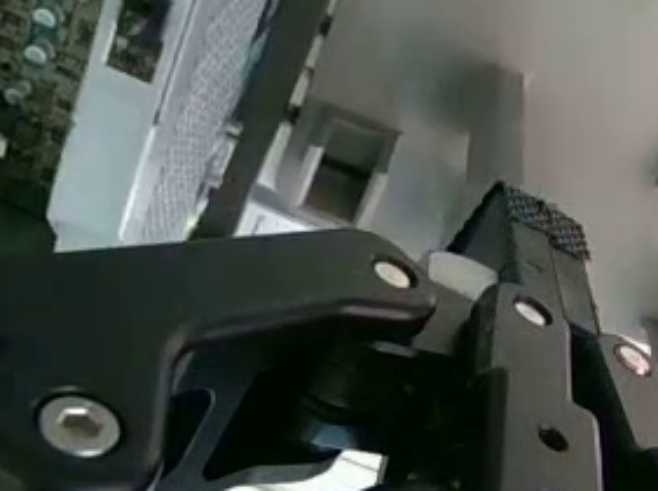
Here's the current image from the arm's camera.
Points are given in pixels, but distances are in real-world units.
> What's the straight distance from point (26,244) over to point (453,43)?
~18.6 cm
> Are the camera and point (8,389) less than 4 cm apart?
No
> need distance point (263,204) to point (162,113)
~20.1 cm
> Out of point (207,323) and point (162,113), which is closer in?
Point (207,323)
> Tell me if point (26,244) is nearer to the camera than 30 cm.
No
